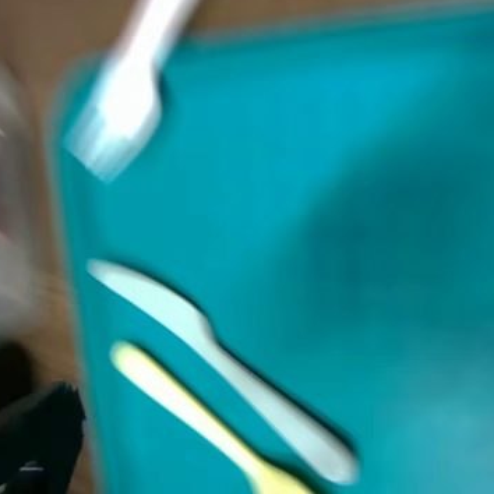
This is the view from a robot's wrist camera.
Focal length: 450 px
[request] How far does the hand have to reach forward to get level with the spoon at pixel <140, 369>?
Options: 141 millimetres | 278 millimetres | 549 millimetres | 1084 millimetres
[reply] 141 millimetres
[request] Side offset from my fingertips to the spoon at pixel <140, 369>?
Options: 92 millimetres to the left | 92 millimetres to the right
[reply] 92 millimetres to the left
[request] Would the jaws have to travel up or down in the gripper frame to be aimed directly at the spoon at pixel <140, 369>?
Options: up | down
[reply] down
